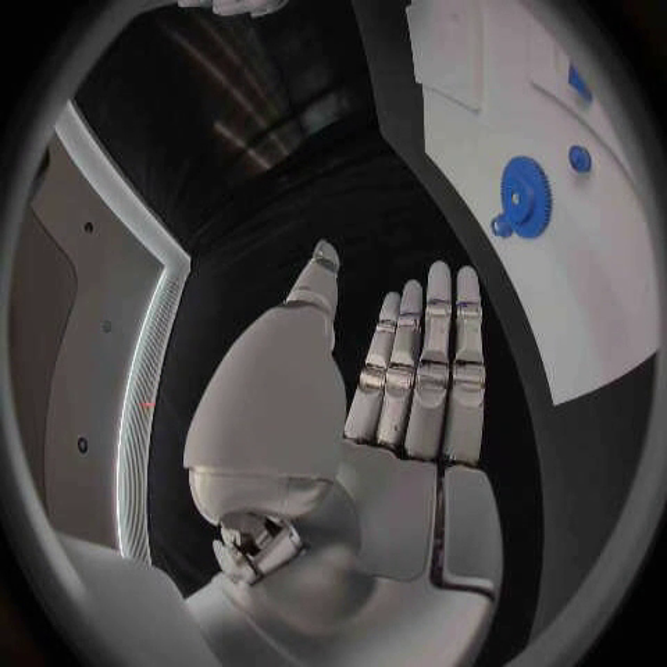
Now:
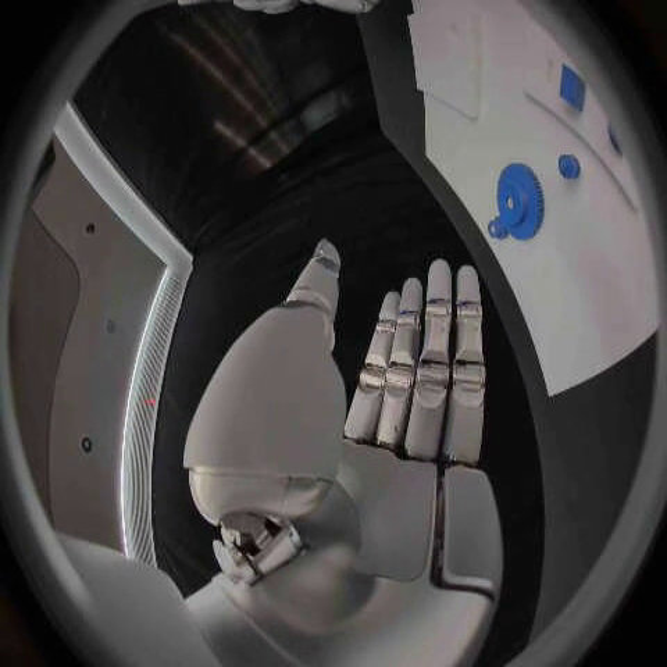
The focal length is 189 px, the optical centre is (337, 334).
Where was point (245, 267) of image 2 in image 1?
[243, 268]
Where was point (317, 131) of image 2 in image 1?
[317, 133]
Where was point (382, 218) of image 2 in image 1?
[382, 220]
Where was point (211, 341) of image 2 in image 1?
[209, 342]
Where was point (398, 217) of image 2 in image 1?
[397, 219]
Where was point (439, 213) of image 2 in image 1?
[439, 215]
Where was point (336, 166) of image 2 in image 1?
[336, 167]
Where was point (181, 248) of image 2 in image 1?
[179, 248]
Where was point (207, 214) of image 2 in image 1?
[206, 215]
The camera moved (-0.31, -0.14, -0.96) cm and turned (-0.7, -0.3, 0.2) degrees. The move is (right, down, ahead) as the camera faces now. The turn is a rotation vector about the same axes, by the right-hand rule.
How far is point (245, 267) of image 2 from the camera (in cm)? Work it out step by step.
Same point in image 1: (243, 268)
Lens distortion: too large to triangulate
Depth ~ 111.1 cm
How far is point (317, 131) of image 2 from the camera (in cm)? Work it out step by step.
Same point in image 1: (317, 133)
Lens distortion: too large to triangulate
Depth ~ 89.1 cm
